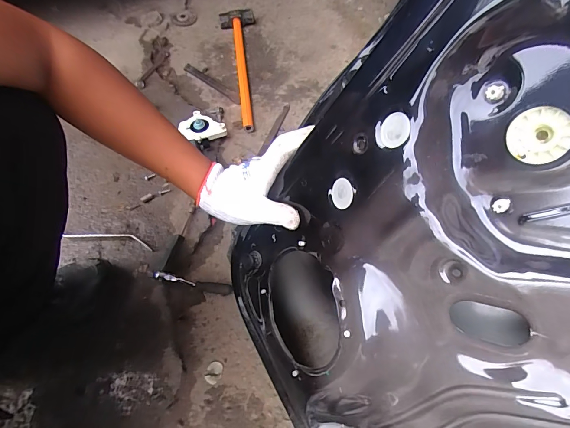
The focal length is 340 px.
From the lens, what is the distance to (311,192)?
1.272ft

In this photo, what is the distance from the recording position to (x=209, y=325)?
2.078 feet

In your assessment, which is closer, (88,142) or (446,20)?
(446,20)

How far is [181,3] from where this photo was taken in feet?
3.395

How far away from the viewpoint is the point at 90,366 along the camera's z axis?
1.960ft

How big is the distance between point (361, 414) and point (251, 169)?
0.993ft

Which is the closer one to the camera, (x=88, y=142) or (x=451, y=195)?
(x=451, y=195)

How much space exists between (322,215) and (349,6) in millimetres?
832

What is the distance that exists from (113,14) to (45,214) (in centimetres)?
83.2

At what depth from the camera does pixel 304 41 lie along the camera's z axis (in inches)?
36.44

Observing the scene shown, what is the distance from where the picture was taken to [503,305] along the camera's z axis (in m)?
0.275

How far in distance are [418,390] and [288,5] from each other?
3.300 ft

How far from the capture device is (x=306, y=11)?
94.6 centimetres

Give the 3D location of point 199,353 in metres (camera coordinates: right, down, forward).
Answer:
(-0.152, 0.246, 0.609)

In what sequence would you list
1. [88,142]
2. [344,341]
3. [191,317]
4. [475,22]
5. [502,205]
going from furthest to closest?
[88,142] → [191,317] → [344,341] → [502,205] → [475,22]

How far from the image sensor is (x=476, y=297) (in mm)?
286

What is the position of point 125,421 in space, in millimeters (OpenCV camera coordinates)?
(-251, 328, 547)

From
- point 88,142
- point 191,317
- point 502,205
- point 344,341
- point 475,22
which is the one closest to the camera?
point 475,22

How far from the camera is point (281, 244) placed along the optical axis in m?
0.446

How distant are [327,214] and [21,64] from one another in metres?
0.319

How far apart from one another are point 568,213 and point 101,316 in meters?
0.674

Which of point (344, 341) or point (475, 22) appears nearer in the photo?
point (475, 22)

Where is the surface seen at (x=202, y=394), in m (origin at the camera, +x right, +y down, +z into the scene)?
(-0.138, 0.303, 0.577)
